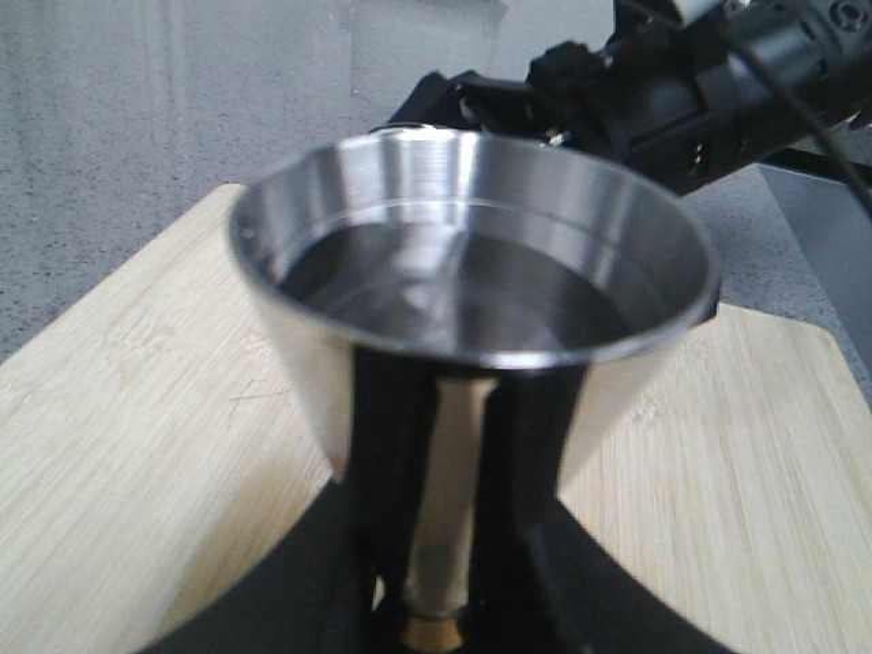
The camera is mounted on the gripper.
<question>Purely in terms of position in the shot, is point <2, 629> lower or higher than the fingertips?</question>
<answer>Lower</answer>
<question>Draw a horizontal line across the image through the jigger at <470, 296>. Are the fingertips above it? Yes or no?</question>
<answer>No</answer>
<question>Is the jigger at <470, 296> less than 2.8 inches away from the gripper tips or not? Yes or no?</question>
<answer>Yes</answer>
